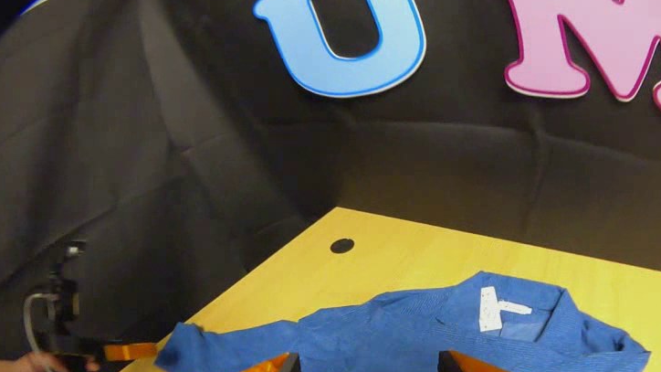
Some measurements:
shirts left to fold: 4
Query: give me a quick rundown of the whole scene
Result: A blue garment is spread along the near edge of a yellow wood-look table with a dark round spot on it. Black sheeting hangs behind, with large blue and pink letters on it. Dark and orange gripper parts show along the bottom edge, and a blurry dark mechanism is at the left.
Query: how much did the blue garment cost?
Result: can't tell from the photo
Query: Now find how far pixel (504, 141) is from the white neck label seen at (498, 307). Measure in cm. Leave out the unit.
Result: 29
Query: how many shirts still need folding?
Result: 4 shirts
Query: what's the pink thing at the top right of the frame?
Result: a big letter cutout
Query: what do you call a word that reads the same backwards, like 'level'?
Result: It's called a palindrome.
